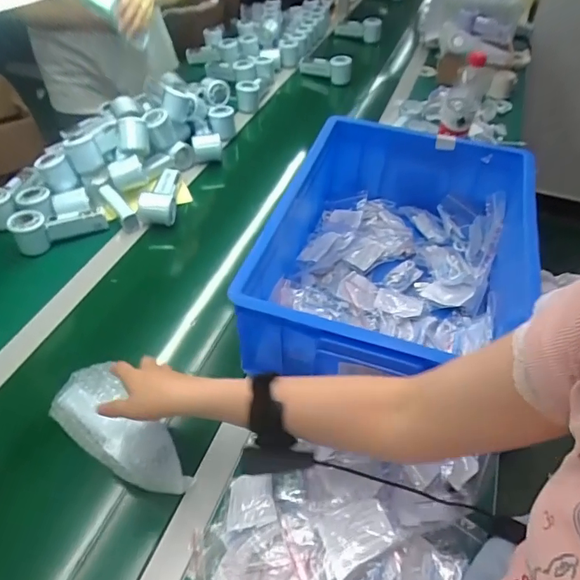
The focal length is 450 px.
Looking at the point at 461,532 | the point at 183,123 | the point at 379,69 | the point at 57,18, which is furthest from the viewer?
the point at 379,69

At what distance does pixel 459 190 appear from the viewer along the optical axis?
2.693 ft

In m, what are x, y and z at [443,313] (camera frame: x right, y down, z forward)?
(0.232, 0.036, 0.684)

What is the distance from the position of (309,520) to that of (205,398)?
17.3 cm

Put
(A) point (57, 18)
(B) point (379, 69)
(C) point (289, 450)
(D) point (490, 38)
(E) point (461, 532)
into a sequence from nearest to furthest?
(C) point (289, 450) < (E) point (461, 532) < (A) point (57, 18) < (D) point (490, 38) < (B) point (379, 69)

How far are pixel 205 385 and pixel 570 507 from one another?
1.016 ft

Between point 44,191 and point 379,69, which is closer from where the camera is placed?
point 44,191

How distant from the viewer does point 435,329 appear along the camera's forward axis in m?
0.663

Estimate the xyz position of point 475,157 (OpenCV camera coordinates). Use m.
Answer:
(0.321, -0.230, 0.782)

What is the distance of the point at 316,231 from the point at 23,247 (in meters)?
0.504

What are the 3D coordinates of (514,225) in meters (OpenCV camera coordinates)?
(0.348, -0.100, 0.699)

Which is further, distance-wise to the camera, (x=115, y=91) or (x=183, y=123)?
(x=115, y=91)

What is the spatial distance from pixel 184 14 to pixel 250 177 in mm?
528

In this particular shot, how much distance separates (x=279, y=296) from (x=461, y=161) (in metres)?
0.416

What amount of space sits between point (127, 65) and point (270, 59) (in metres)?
0.379

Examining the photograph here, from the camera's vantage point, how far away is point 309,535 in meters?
0.457

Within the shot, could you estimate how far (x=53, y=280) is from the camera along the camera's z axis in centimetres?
86.5

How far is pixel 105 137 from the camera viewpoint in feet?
2.954

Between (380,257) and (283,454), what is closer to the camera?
(283,454)

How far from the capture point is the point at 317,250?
74.0cm

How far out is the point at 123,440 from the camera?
19.98 inches

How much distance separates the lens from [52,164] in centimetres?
80.6

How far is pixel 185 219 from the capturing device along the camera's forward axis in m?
1.108
